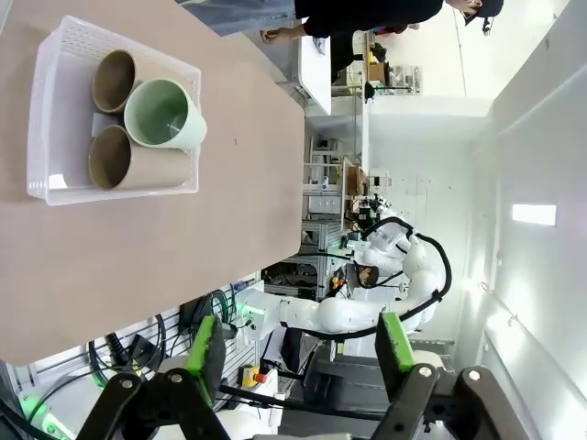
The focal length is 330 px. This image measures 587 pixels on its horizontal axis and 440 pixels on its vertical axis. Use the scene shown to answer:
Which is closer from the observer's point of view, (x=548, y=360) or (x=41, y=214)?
(x=41, y=214)

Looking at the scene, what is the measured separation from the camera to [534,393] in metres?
2.050

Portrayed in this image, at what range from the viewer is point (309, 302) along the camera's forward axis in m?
1.157

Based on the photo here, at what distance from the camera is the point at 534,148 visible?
2598mm

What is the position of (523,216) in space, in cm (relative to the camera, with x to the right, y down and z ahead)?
(241.8, -8.3, 290.5)

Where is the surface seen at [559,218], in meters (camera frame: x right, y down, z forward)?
(2.195, -0.050, 2.103)

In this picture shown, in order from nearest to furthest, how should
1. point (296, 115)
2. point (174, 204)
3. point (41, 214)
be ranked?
point (41, 214), point (174, 204), point (296, 115)

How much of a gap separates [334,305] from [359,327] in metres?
0.109

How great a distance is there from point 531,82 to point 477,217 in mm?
2545

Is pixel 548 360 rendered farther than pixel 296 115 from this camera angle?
Yes

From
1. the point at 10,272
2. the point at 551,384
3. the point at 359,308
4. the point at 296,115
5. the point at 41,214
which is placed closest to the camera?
the point at 10,272

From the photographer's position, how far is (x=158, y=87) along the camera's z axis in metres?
0.376

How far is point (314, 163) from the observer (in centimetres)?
440.9

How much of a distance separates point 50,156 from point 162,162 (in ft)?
0.529

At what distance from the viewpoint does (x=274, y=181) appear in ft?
3.436

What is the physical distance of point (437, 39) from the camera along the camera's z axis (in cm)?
425.7

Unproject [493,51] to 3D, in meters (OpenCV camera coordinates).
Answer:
(2.971, -2.557, 3.799)

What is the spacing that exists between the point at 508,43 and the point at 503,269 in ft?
10.651

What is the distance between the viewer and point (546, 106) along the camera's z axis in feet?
7.294

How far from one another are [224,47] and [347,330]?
87.8cm

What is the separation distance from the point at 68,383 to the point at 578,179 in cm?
293.1

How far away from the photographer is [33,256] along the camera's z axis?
0.319m

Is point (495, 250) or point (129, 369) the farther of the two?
point (495, 250)
